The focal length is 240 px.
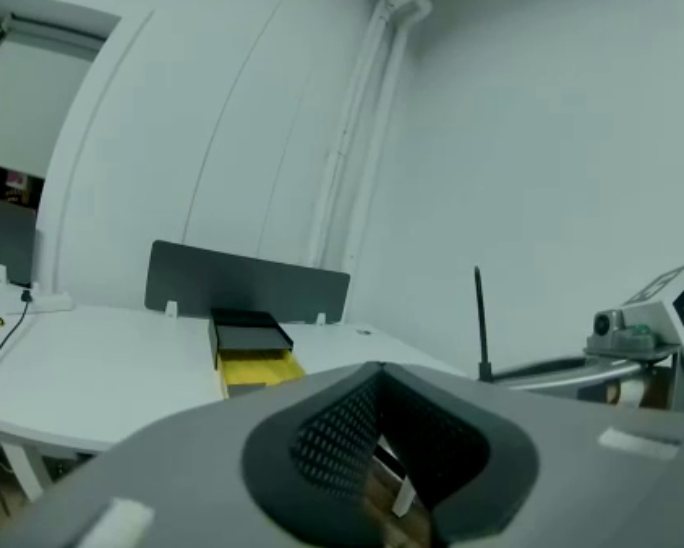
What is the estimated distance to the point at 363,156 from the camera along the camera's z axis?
4.073ft

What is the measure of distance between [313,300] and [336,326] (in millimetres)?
177

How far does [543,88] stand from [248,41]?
135.5 cm

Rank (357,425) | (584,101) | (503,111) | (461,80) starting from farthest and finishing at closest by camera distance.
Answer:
1. (461,80)
2. (503,111)
3. (584,101)
4. (357,425)

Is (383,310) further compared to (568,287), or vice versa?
(383,310)

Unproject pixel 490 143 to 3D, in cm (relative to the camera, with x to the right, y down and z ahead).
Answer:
(65.6, -58.0, 87.2)

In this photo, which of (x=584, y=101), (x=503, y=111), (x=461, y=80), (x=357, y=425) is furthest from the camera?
(x=461, y=80)

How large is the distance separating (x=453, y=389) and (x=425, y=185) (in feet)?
4.049

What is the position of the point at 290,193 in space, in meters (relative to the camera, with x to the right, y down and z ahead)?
(-0.238, -0.360, 1.075)

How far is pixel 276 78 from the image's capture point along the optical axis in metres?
0.912

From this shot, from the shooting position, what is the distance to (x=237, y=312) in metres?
0.803

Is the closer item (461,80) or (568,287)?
(568,287)

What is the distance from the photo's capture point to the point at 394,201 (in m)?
1.287

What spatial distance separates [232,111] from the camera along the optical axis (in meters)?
0.862

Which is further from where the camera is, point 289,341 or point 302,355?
point 302,355

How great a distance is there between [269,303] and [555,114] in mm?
1415

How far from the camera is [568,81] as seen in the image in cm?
56.8

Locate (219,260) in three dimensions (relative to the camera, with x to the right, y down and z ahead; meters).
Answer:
(-0.438, -0.042, 0.851)

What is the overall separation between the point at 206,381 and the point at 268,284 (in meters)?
0.492

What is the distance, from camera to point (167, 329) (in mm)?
698

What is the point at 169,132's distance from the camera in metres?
0.757

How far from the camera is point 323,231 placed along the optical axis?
109.0 cm

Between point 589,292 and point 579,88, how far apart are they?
84.5cm
